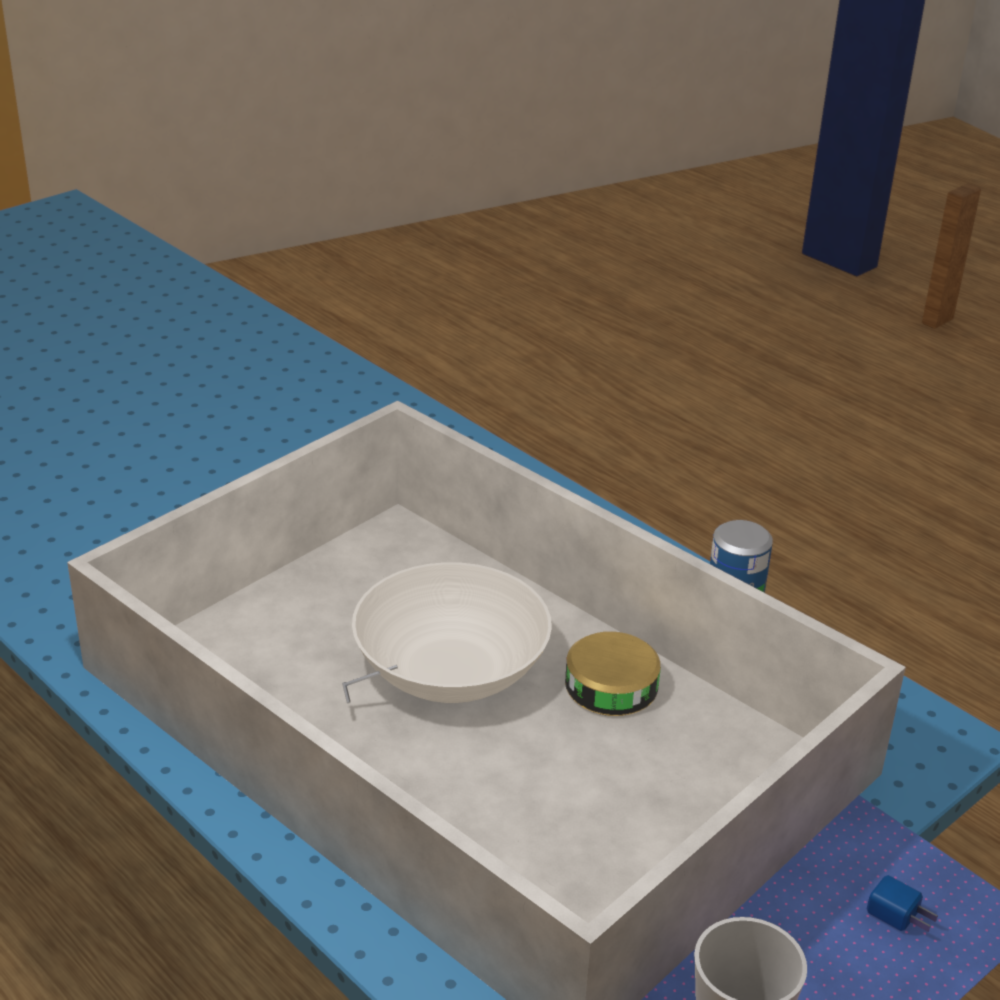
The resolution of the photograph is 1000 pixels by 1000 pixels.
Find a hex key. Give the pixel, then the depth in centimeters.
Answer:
[361, 679], 137.3 centimeters

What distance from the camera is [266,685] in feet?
4.665

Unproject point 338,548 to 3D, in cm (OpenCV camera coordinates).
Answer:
(-16.5, 4.9, 160.0)

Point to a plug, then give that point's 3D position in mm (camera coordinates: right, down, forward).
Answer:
(898, 904), at (305, 310, 1202)

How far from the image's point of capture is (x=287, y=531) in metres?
1.555

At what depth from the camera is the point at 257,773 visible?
1.280m

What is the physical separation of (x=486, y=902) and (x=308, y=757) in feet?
0.623

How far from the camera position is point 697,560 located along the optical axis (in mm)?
1402

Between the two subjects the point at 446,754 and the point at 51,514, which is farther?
the point at 51,514

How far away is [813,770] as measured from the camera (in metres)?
1.224

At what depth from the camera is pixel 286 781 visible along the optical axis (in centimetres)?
125.0

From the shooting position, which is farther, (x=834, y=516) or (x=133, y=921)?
(x=834, y=516)

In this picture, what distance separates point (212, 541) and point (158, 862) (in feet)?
2.409

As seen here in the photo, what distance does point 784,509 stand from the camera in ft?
9.095

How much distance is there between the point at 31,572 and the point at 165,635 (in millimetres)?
324

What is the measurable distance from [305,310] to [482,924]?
2366 mm

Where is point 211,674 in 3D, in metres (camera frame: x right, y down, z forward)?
(-0.233, 0.141, 1.266)

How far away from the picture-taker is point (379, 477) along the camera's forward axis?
1.629 m
